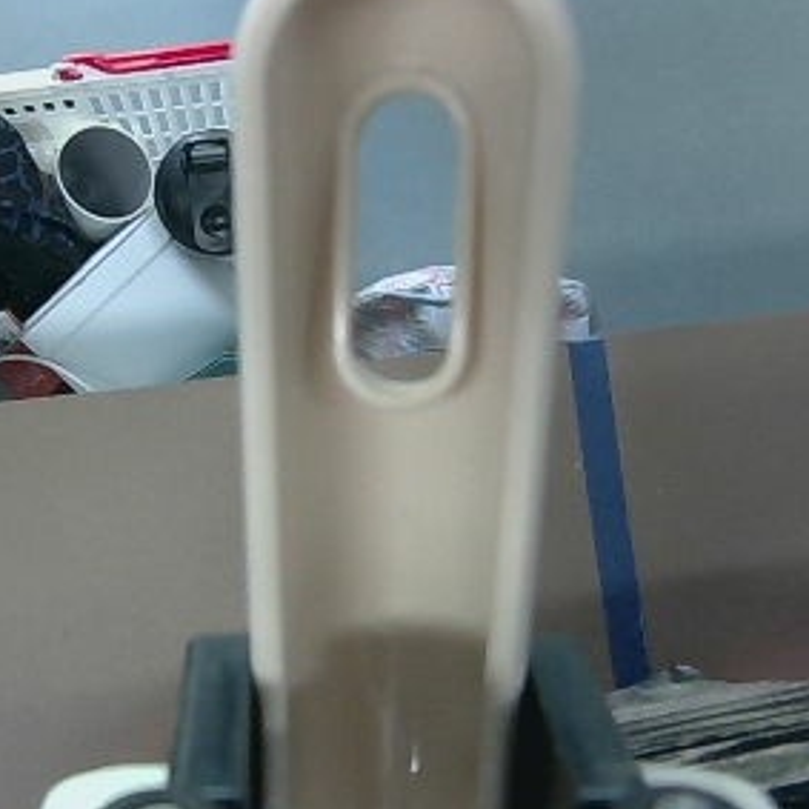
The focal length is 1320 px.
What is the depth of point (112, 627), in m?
0.352
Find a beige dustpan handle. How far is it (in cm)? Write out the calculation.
Position in the image: (393, 495)
Edge pixels: (247, 458), (541, 458)
Size in pixels = 541 − 247 = 294 px
Real size ≈ 3.1 cm
Depth = focal length × real size / size in pixels = 1320 × 3.1 / 294 = 13.9 cm
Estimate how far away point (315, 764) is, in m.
0.154
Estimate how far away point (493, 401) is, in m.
0.140
